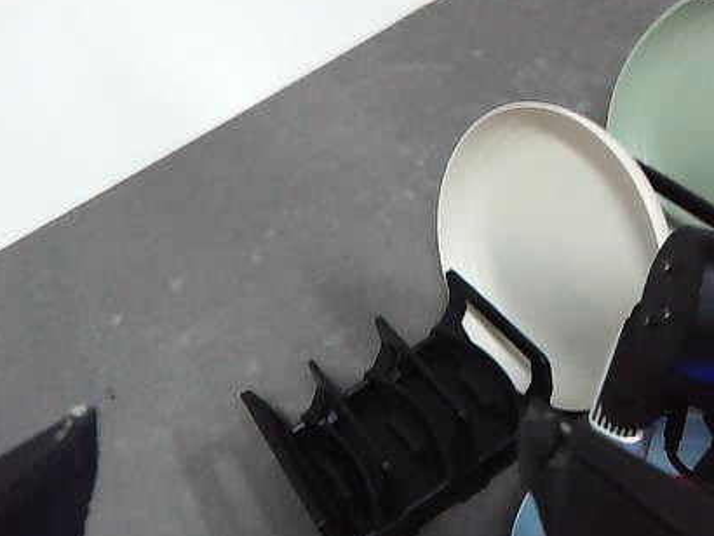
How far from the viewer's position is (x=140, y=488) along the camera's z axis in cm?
60.4

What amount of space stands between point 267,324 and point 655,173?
0.329 m

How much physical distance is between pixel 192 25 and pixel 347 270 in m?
0.321

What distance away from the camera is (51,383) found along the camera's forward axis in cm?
70.2

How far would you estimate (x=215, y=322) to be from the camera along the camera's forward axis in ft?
2.295

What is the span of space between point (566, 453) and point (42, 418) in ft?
2.130

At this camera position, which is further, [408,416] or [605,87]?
[605,87]

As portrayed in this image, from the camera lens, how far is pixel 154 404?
655 millimetres

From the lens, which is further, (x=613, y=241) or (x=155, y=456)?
(x=155, y=456)

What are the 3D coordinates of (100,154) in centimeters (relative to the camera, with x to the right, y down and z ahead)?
(-27.9, -12.4, 84.5)

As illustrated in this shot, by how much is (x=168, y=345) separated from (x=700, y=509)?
0.637 m

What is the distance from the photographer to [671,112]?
58.8 centimetres

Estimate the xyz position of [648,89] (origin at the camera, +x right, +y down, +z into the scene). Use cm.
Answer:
(21.2, -13.0, 59.3)

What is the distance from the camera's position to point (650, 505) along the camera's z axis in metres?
0.096

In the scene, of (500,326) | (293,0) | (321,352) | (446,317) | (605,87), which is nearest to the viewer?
(500,326)

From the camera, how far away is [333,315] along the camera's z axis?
66.8cm

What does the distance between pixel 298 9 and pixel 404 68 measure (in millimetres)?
132

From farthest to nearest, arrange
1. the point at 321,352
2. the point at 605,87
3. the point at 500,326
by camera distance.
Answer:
the point at 605,87
the point at 321,352
the point at 500,326

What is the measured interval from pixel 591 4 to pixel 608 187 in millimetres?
435

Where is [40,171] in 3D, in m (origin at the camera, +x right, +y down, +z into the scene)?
(-0.335, -0.103, 0.822)

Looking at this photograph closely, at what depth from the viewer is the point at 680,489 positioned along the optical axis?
3.99 inches

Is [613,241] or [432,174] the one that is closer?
[613,241]

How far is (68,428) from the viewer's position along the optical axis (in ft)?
0.386
